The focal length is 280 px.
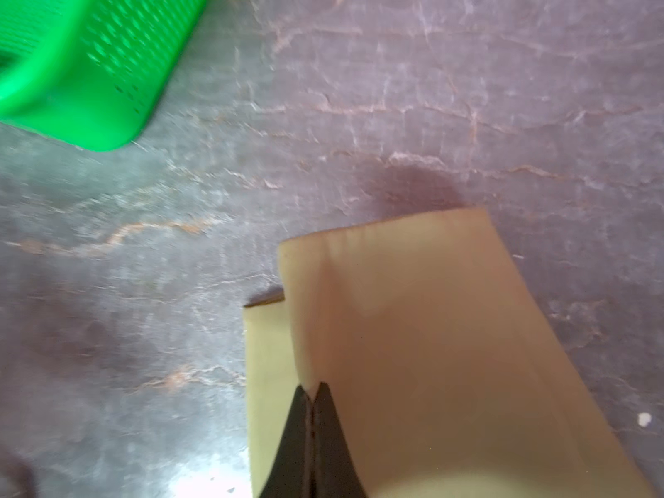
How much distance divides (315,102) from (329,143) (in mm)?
37

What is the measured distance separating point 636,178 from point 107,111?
355mm

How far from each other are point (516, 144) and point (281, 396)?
0.733 feet

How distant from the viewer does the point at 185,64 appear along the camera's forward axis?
235 mm

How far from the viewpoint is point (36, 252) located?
20.4 cm

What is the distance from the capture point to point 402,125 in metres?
0.213

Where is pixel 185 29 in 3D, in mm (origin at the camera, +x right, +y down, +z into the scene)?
(-128, -179, 228)

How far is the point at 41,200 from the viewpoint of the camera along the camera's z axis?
21.3 cm

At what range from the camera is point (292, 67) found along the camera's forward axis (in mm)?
228

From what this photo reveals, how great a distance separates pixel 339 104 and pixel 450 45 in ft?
0.320

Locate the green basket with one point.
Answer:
[86,85]

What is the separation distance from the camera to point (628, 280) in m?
0.185

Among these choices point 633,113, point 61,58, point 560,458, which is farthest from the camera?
point 633,113

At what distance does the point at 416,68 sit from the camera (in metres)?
0.222

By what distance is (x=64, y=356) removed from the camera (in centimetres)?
18.7

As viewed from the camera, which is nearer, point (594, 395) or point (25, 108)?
point (25, 108)

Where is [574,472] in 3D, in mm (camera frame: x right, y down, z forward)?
(123, 107, 159)

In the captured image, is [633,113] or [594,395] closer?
[594,395]
